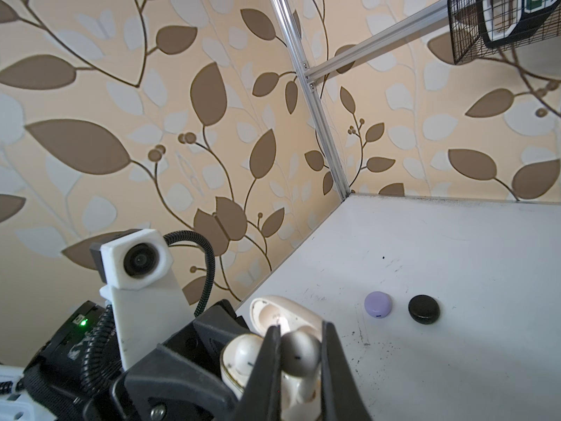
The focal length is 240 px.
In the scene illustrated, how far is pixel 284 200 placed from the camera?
791mm

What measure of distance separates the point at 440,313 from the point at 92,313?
471 millimetres

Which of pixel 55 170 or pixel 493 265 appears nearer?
pixel 493 265

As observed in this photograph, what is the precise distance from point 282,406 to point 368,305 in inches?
16.23

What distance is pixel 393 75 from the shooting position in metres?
0.582

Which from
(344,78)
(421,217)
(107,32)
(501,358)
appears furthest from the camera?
(344,78)

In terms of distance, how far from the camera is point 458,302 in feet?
1.271

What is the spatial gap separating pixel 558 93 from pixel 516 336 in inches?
16.33

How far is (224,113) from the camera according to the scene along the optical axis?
65.2cm

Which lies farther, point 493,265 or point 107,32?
point 107,32

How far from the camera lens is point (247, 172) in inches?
27.72

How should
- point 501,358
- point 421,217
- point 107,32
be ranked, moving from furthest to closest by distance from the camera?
point 421,217 → point 107,32 → point 501,358

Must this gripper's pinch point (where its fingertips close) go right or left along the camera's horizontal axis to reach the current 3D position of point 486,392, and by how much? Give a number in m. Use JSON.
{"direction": "right", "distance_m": 0.257}

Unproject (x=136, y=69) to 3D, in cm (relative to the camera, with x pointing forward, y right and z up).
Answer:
(53.5, -31.1, 28.9)

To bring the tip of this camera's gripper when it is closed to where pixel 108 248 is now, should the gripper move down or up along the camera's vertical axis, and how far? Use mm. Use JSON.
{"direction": "up", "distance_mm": 27}

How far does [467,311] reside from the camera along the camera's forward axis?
0.369 metres

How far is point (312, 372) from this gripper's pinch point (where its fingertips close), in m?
0.014

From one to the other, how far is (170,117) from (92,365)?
525 millimetres

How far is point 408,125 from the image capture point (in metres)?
0.616

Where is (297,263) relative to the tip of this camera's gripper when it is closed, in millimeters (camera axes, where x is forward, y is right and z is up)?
(586, 45, -93)

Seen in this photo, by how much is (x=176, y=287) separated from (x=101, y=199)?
1.460 ft

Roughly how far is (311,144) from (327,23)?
13.08 inches

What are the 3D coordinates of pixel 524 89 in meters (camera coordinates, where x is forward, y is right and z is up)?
(0.415, 0.476, 0.221)

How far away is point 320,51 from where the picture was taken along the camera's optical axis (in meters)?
0.703

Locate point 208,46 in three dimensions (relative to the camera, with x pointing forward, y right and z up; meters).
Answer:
(0.614, -0.182, 0.396)

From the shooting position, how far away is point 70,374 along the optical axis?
0.197 metres

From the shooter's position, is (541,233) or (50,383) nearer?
(50,383)
